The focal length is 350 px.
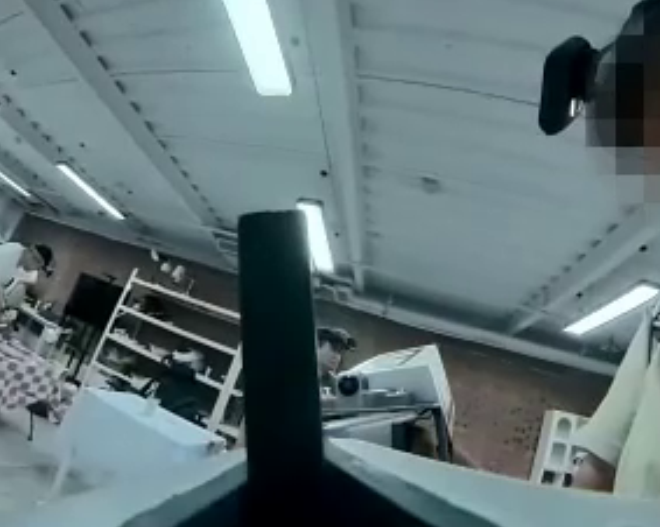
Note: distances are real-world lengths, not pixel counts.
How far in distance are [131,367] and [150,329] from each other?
56.7 cm

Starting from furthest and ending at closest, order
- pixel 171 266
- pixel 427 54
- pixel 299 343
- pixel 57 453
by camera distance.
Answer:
pixel 171 266, pixel 57 453, pixel 427 54, pixel 299 343

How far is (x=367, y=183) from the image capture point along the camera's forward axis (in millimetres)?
2784

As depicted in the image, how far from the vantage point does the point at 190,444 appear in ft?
5.579

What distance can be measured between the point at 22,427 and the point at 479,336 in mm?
4849

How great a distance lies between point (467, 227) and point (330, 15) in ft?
6.683

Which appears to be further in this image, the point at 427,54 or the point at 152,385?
the point at 152,385

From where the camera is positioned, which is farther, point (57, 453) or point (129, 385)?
point (129, 385)

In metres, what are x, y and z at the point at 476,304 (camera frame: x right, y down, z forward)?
(1.775, 0.482, 4.155)

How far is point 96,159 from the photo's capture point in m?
3.789

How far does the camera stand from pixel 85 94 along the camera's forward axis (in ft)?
8.621

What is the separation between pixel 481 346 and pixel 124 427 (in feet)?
13.061

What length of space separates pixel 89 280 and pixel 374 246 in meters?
4.236

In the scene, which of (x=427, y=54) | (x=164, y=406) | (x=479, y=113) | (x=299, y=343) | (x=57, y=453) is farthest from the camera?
(x=164, y=406)

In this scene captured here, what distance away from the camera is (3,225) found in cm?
449.0

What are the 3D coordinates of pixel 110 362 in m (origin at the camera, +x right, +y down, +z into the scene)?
(-2.905, 1.329, 4.087)

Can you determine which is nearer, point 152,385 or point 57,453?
point 57,453

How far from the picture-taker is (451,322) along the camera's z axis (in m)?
4.165

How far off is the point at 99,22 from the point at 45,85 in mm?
1392

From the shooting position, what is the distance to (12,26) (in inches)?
75.83

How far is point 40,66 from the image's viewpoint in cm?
234.7

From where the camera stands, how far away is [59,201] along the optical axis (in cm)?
475.7

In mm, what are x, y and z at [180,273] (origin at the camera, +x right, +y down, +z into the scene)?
(-2009, 136, 4509)
